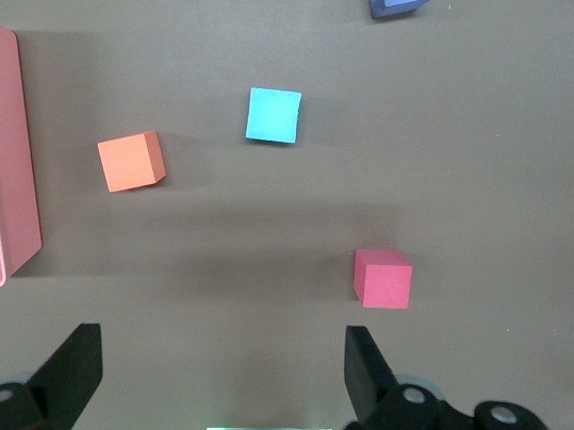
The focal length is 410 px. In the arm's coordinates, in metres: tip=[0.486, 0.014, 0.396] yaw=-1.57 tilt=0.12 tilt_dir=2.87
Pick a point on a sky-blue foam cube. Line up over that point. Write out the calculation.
Sky-blue foam cube: at (273, 108)
Going straight down, the gripper lands at: (253, 165)
Offset right in the picture ≈ 0.027 m
Offset up in the picture ≈ 0.077 m
Picture right, in the arm's axes = (cos(yaw), sin(yaw)) = (cos(-1.57), sin(-1.57)) = (0.001, -1.000)
Picture up, in the arm's axes = (-sin(yaw), cos(yaw)) = (1.000, 0.001)
Move = offset right · picture right + offset up · picture up = 0.027 · (0.001, -1.000) + 0.077 · (1.000, 0.001) = (0.077, -0.027) m
New position = tip + move = (0.486, 0.014) + (0.077, -0.027) = (0.563, -0.013) m
Distance to move = √(0.077² + (-0.027)²) = 0.082 m
Already lined up (within 0.02 m)? 0.082 ≥ 0.02, so no
